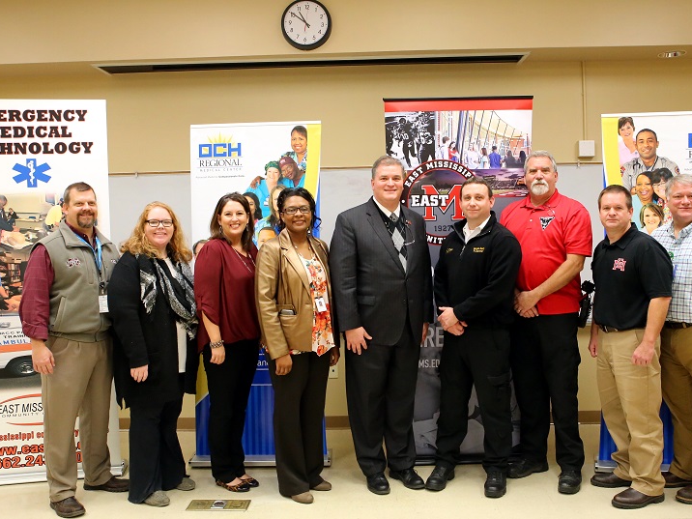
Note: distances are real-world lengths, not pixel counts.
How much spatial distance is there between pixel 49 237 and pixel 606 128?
320cm

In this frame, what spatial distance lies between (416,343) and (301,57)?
2.36m

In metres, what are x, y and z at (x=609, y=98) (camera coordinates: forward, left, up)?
(4.50, -2.04, 1.25)

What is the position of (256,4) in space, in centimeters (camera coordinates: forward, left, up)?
(430, 66, 187)

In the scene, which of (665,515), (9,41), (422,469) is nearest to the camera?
(665,515)

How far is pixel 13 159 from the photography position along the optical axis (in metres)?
3.54

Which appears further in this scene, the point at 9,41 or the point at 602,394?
the point at 9,41

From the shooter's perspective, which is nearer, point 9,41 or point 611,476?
point 611,476

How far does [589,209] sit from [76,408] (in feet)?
12.3

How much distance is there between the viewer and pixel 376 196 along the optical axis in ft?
10.8

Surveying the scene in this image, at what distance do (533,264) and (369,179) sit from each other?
1.64 meters

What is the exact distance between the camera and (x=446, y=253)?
334cm

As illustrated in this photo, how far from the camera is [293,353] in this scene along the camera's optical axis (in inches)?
120

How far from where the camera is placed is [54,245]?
3086 millimetres

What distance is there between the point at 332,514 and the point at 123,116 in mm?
3381

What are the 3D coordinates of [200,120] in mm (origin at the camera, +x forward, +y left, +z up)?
(4613, 1141, 1093)

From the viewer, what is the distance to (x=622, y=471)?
10.7ft

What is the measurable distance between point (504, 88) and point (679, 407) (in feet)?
8.48

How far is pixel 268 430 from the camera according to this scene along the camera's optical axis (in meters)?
3.77

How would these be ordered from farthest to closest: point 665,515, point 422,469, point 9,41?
point 9,41
point 422,469
point 665,515

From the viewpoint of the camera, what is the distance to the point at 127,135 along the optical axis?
464 cm

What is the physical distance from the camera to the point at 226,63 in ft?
14.6
